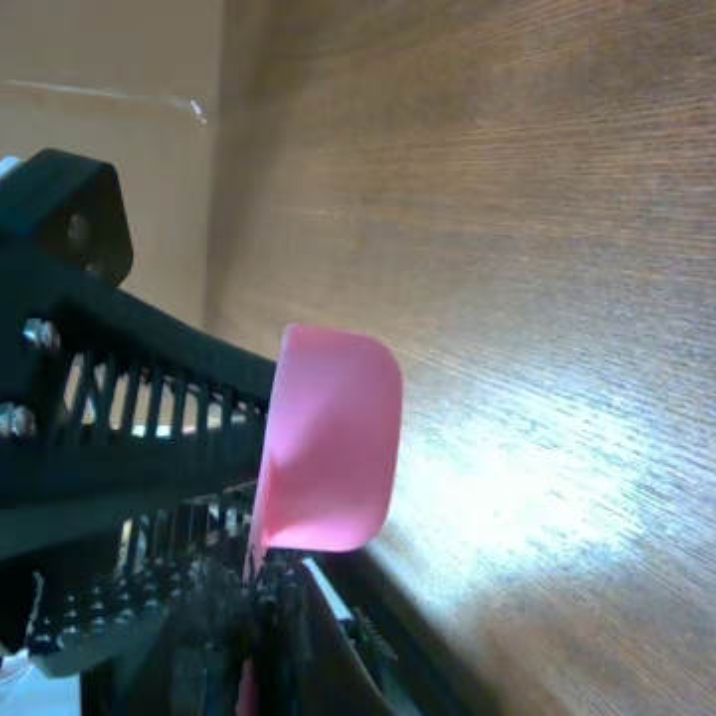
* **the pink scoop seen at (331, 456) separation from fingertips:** 2 centimeters.
